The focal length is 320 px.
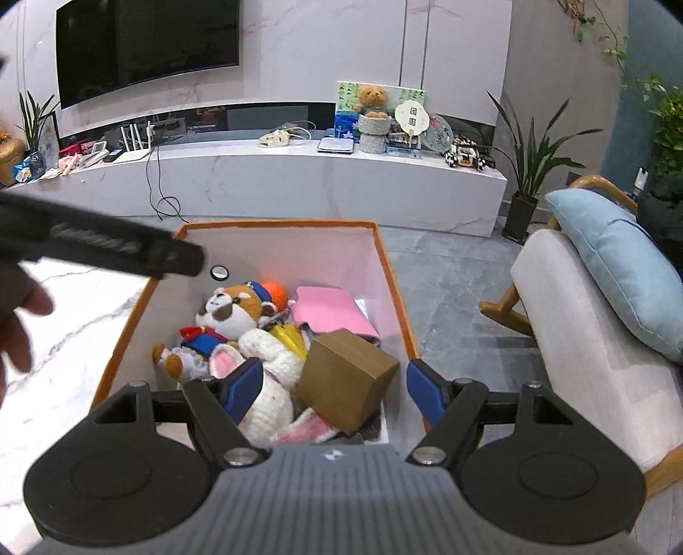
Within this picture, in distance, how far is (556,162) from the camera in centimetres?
104.5

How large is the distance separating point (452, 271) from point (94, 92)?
1992 mm

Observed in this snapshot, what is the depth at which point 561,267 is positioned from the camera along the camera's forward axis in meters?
0.530

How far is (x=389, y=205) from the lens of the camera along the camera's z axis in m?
1.328

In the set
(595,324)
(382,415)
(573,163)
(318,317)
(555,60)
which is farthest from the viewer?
(555,60)

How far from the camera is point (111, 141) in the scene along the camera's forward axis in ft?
4.431

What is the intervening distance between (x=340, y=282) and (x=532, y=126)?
54.45 inches

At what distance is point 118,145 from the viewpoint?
1.347 metres

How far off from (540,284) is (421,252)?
2.231 ft

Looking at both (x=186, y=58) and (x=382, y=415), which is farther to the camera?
(x=186, y=58)

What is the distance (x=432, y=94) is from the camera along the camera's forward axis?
122.4 centimetres

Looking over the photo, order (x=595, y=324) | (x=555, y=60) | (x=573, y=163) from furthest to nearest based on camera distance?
(x=555, y=60) > (x=573, y=163) > (x=595, y=324)

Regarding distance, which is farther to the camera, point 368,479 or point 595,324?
point 595,324

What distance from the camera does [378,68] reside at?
3.833ft

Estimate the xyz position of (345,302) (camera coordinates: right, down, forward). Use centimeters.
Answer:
(1.0, 1.7, 36.8)

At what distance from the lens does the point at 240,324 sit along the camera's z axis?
0.271 m

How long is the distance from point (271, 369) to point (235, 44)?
1404mm

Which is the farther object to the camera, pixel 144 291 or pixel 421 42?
pixel 421 42

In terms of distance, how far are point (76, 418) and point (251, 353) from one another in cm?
23.4

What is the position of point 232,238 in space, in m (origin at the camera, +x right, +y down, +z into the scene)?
(-0.115, -0.053, 0.338)

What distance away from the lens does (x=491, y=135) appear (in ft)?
4.307

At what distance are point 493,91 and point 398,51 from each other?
1.587ft

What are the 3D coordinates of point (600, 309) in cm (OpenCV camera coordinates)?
(45.2, 3.8, 41.2)
